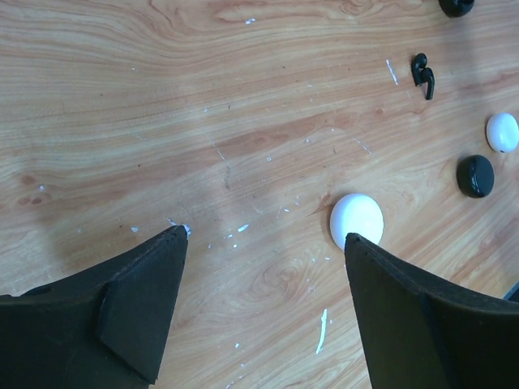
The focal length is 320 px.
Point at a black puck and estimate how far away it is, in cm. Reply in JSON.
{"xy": [474, 173], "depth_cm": 34.0}
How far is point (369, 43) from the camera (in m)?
0.29
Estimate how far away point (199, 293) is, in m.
0.20
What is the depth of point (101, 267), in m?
0.10
